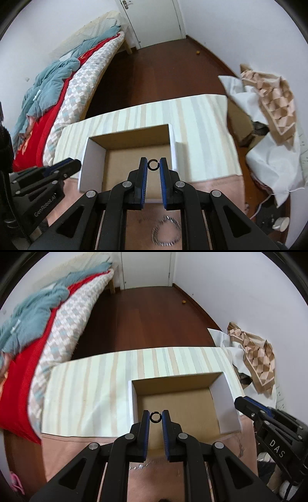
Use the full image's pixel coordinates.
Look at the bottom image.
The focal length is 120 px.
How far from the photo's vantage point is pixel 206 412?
23.9 cm

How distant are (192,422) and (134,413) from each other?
0.419ft

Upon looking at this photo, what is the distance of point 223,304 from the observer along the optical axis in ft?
2.582

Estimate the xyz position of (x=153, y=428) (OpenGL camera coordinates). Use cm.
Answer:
(-0.3, -9.1, -22.3)

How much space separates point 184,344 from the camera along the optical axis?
36.97 inches

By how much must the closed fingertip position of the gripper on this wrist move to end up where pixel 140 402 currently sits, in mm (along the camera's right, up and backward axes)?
(-30, -7, -114)

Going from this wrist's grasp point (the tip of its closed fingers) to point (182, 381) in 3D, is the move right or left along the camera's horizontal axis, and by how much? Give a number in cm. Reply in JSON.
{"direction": "right", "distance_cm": 5.1}

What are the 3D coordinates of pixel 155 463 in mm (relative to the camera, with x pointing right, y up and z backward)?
(2, -157, -192)

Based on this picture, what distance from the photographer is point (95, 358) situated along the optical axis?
0.296 m

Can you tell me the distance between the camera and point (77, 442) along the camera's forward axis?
0.188 metres

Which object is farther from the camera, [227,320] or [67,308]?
[227,320]

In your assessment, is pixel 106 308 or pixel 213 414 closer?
pixel 213 414

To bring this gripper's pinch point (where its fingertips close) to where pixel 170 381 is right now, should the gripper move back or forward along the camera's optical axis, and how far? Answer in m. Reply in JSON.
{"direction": "forward", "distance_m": 0.080}

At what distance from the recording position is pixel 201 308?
3.764ft

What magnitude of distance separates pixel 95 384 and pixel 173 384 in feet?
0.602

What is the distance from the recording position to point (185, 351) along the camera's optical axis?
1.026 feet

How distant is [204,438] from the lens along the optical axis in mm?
214

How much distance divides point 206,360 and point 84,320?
56.2 cm

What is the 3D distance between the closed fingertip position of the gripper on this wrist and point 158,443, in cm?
11.6

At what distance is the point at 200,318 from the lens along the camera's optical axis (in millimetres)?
1148

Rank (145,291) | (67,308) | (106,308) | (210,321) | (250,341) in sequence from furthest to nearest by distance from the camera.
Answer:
(145,291) → (106,308) → (210,321) → (250,341) → (67,308)

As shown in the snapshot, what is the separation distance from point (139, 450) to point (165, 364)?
0.804 ft

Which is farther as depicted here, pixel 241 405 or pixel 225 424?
pixel 225 424

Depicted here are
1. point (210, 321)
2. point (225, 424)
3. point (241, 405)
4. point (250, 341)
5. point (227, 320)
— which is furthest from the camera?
point (210, 321)

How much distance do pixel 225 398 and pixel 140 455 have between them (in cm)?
20.5

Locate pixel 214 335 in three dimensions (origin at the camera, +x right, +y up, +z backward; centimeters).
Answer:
(44.4, 34.8, -75.1)

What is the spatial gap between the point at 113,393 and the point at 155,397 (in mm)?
93
